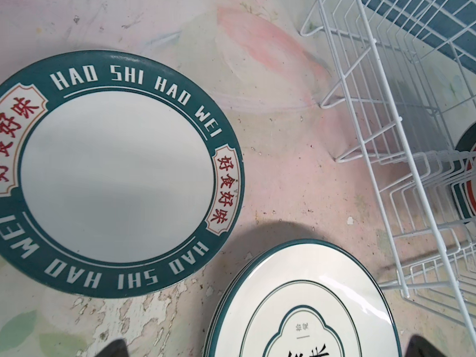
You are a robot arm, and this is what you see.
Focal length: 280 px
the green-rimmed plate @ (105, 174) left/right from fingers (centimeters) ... 12.1 to the left
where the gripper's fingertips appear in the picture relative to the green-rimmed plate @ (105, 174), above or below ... below
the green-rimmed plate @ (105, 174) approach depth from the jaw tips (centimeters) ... 13.9
